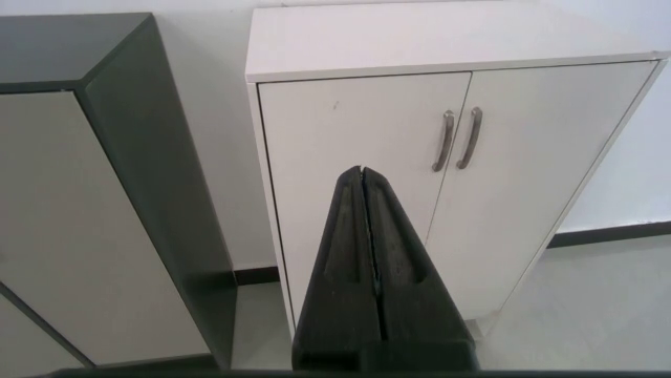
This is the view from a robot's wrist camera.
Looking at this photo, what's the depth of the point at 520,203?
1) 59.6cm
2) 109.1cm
1

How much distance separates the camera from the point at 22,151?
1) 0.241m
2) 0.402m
2

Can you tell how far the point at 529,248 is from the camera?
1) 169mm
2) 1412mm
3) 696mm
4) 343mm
3

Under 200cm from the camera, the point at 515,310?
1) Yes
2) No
1

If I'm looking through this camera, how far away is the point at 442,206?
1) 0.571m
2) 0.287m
1

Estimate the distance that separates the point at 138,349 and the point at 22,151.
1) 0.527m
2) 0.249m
1

